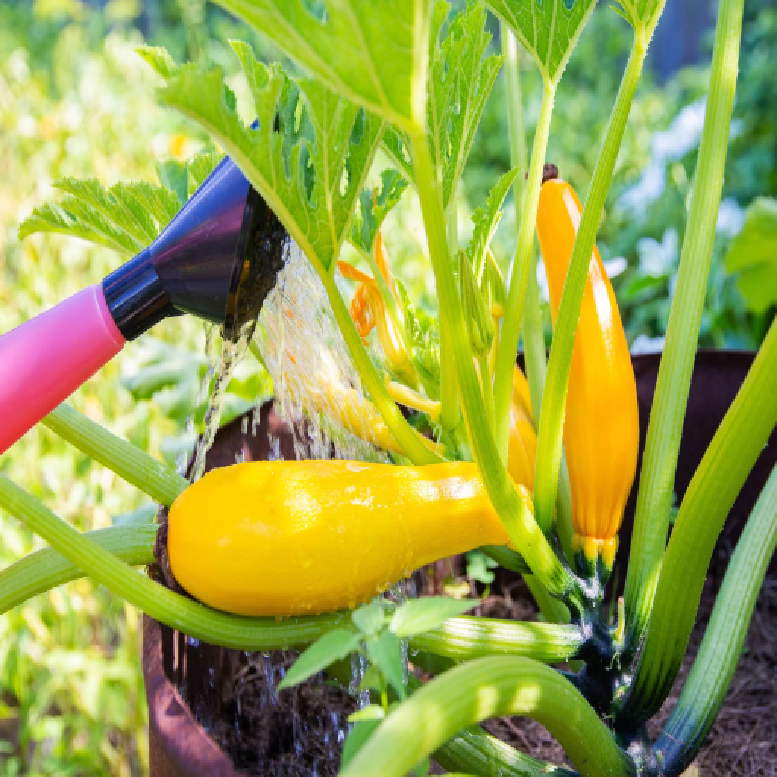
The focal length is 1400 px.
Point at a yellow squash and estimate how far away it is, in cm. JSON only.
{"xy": [592, 384], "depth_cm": 70.3}
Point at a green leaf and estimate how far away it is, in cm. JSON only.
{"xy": [287, 146], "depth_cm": 62.0}
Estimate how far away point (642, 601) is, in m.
0.69
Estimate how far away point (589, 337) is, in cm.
70.7
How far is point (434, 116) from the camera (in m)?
0.65
